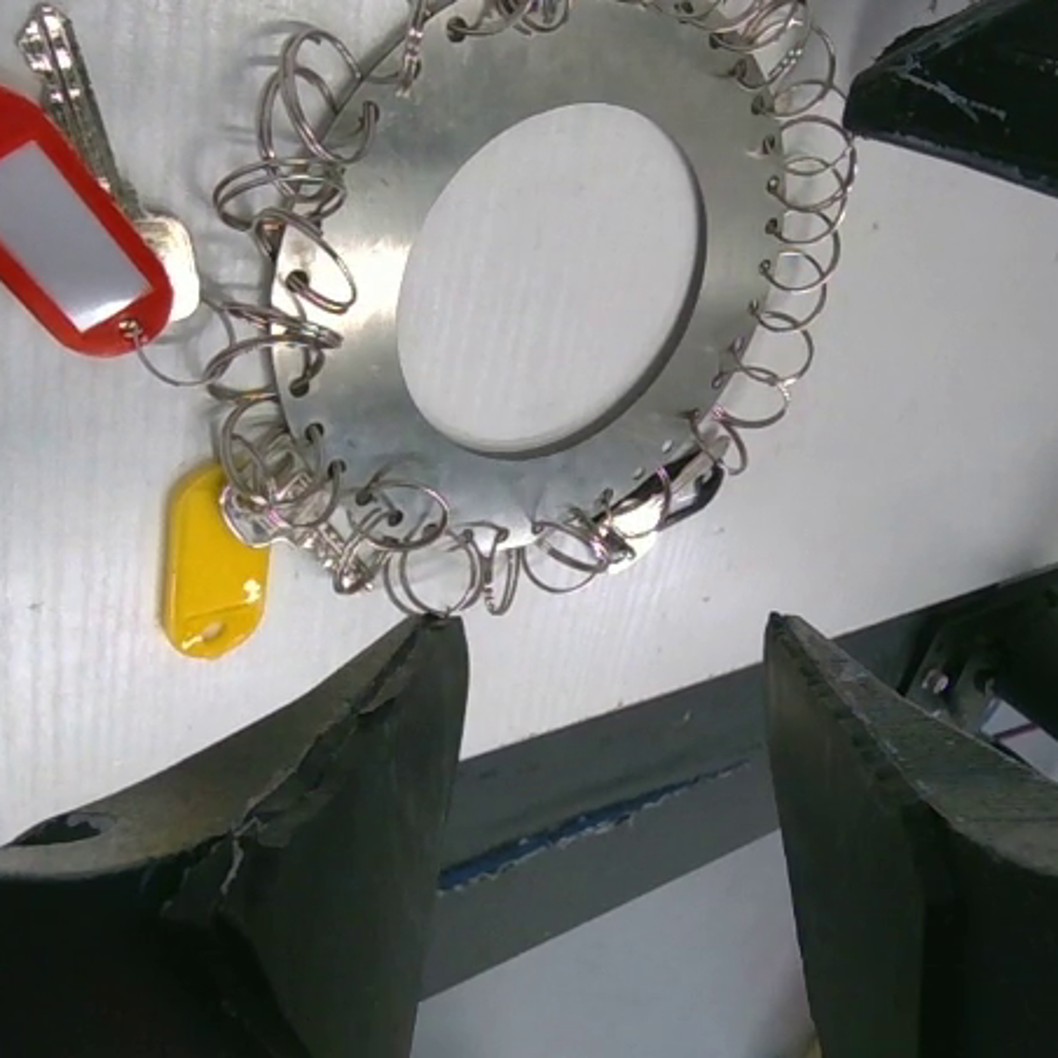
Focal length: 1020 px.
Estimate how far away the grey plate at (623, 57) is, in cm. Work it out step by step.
Actual span ≈ 11.4 cm
Opposite edges: (463, 523), (620, 5)
Span in the image = sqrt((620 - 463)^2 + (523 - 5)^2) = 541 px
Distance = focal length * actual span / span in the image = 1020 * 11.4 / 541 = 21.5 cm
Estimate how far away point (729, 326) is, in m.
0.26
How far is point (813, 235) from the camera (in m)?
0.26
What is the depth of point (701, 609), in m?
0.32
